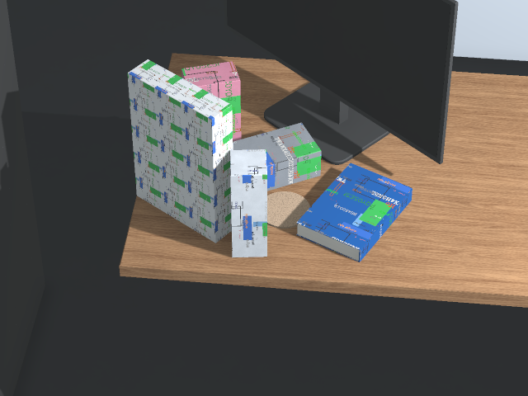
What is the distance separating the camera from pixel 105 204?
4.12 metres

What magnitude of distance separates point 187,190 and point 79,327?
99.9cm

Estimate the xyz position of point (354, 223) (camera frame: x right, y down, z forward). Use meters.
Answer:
(0.166, 0.048, 2.925)

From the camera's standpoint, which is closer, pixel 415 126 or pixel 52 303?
pixel 415 126

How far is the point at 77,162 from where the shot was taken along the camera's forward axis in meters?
4.24

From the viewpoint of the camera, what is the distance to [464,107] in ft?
10.57

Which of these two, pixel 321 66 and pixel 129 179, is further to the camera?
pixel 129 179

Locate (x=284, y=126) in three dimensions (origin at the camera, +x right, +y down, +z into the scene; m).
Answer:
(0.040, -0.141, 3.163)

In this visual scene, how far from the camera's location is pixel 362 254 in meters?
2.89

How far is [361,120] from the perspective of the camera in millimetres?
3178

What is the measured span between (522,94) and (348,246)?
0.60m

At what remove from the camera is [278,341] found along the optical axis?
3.76 meters

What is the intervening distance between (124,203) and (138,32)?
73.4cm

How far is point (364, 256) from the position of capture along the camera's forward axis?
9.531 feet

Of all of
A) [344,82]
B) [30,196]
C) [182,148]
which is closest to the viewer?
[182,148]

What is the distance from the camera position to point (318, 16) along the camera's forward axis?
119.25 inches

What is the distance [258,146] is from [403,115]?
28.2cm
